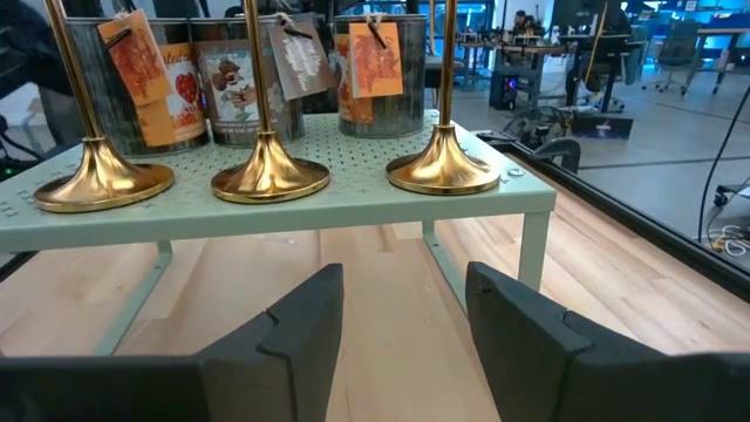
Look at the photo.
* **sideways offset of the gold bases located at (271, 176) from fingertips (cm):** 6 to the left
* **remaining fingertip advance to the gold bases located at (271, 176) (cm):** 10
